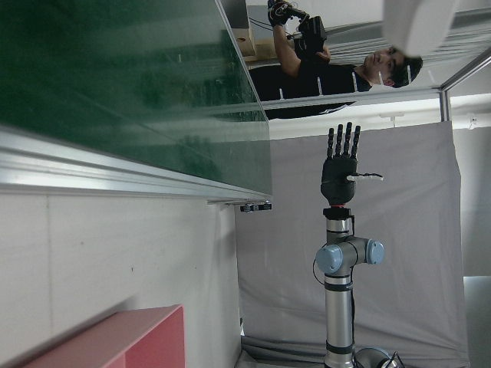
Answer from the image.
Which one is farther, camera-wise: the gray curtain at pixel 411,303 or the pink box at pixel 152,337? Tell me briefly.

It would be the gray curtain.

